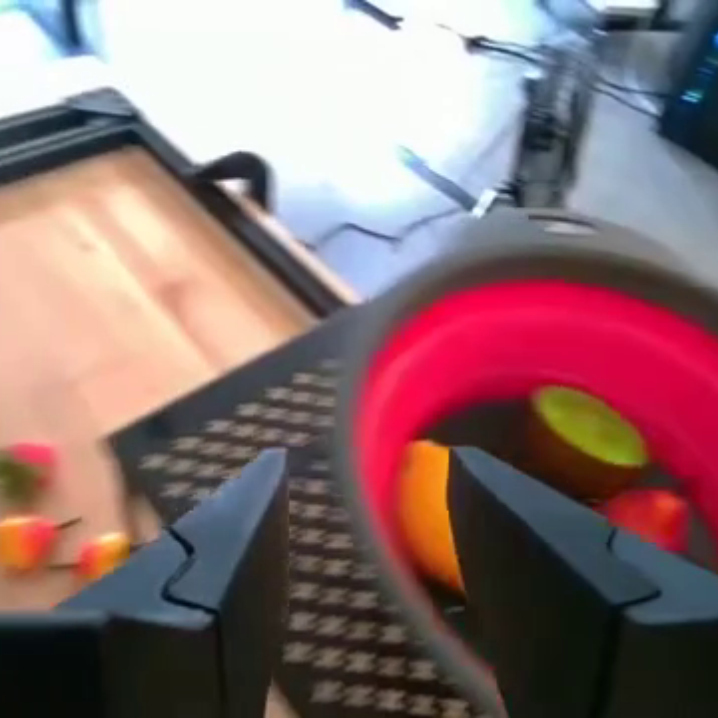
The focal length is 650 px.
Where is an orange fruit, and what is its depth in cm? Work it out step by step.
Location: (421, 481)
Edges: (417, 441), (432, 578)
Size in pixels = sqrt((432 - 417)^2 + (578 - 441)^2) = 138 px
Real size: about 5.0 cm
Depth = focal length * real size / size in pixels = 650 * 5.0 / 138 = 23.6 cm
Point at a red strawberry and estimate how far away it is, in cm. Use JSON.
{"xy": [649, 511], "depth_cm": 24.6}
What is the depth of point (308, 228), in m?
1.94
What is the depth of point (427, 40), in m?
2.87
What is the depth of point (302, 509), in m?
0.27
